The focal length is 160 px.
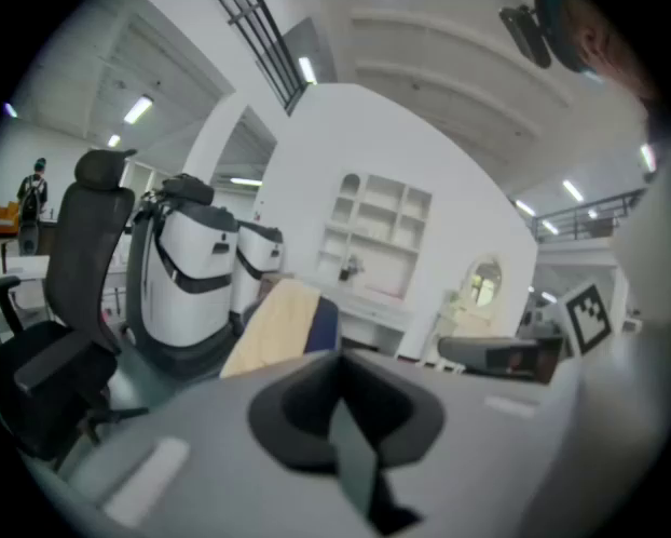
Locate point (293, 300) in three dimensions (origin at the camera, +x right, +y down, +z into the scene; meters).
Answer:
(-0.160, 0.122, 0.607)

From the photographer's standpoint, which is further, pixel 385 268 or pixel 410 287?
pixel 385 268

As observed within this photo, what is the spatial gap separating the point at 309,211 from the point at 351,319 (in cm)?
130.2

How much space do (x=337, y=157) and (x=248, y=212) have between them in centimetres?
330.4

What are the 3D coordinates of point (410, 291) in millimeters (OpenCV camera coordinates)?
(710, 210, 1449)

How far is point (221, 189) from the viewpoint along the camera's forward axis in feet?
13.327

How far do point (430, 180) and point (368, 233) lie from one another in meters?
1.009

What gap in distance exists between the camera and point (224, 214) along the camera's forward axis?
0.858 meters

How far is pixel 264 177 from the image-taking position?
189.7 centimetres

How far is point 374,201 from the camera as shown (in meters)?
1.697

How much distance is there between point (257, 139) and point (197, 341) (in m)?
2.987

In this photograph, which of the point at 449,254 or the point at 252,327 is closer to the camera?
the point at 252,327

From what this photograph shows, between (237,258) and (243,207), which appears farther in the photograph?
(243,207)

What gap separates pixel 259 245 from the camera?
1.337 metres

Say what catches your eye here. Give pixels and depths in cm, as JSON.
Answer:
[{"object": "chair", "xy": [325, 323], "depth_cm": 58.6}, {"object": "garment", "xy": [275, 330], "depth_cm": 58.8}]

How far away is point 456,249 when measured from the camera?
155.1cm

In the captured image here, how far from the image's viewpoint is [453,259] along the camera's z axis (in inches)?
61.52

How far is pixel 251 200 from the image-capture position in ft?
13.047
